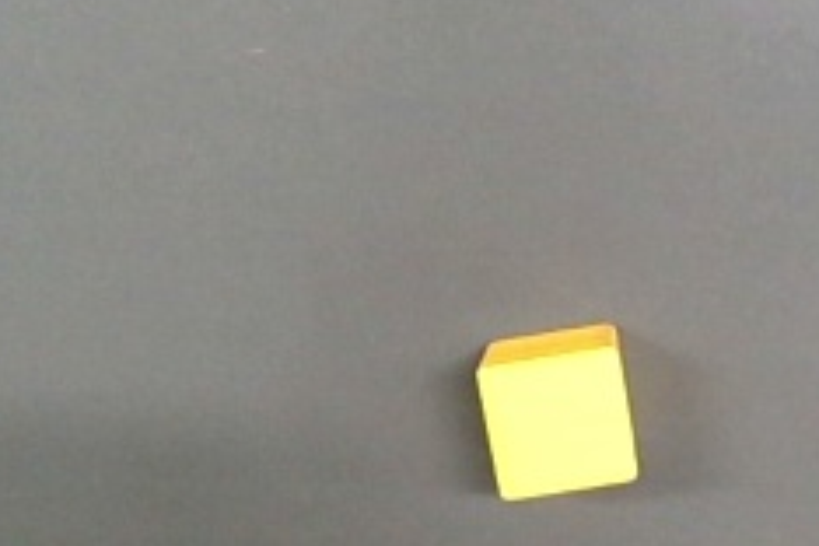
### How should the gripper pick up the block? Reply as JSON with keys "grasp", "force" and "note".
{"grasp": "close on two opposite side faces", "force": "gentle to start", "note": "rotate the jaws slightly to line up with the sides, since it sits at a small angle"}

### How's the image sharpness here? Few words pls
A bit soft and grainy.

### how wide the block located at column 554, row 414 is? A rough figure will do.
5 cm.

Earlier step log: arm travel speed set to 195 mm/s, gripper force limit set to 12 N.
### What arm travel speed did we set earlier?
The arm travel speed was set to 195 mm/s.

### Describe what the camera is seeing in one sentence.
A single yellow block with rounded corners sits toward the lower right of an otherwise mostly bare grey surface.

### Can you tell how far the block located at column 554, row 414 is from the camera? A rough figure will do.
48 cm.

